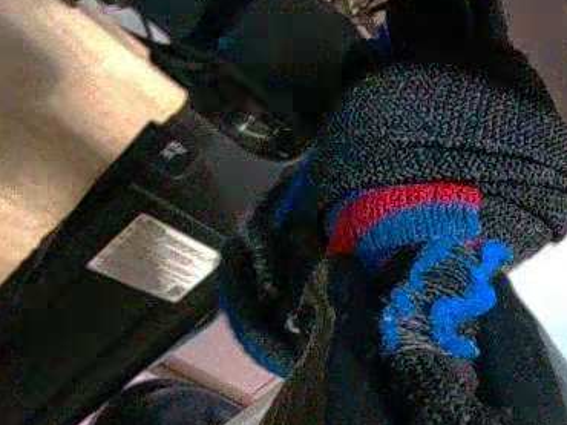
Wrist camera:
> How much distance lies between the sock @ x=443, y=195 and the point at x=183, y=186, point to point?
A. 10.6 in B. 33.9 in C. 19.0 in D. 6.0 in
A. 10.6 in
> am i right that the point at x=74, y=233 is further from camera than the point at x=465, y=324
A. No B. Yes
B. Yes
> Distance from the point at x=69, y=342 to the point at x=465, y=324?
A. 25.7 in B. 14.3 in C. 8.0 in
B. 14.3 in
> Find the distance between the point at x=86, y=98 and the camera.
A. 7.2 in B. 2.8 in C. 11.5 in D. 4.5 in
C. 11.5 in
> From where this photo was taken, how far away is the sock @ x=443, y=195?
A. 3.0 in B. 6.1 in
A. 3.0 in
